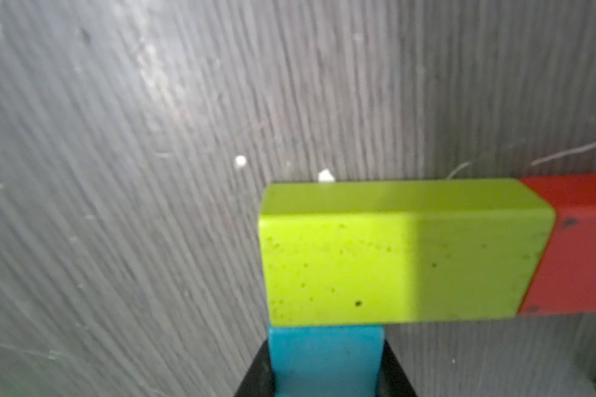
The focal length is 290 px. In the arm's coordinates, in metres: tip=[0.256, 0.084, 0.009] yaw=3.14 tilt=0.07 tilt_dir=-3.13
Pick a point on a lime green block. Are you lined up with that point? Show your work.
Lime green block: pixel (382, 251)
Going straight down, the gripper lands at: (330, 352)
Gap right in the image ≈ 0.009 m
Gap up in the image ≈ 0.052 m
Image right, in the arm's axes = (cos(yaw), sin(yaw)) = (cos(3.14), sin(3.14)) = (-1.000, 0.002)
Image up, in the arm's axes = (-sin(yaw), cos(yaw)) = (-0.002, -1.000)
Move = gap right × image right + gap up × image up = 0.009 × (-1.000, 0.002) + 0.052 × (-0.002, -1.000) = (-0.009, -0.052) m
Target = tip + move = (0.256, 0.084) + (-0.009, -0.052) = (0.247, 0.032) m
Distance to move = √((-0.009)² + (-0.052)²) = 0.053 m
Lined up (within 0.02 m)? 0.053 ≥ 0.02, so no
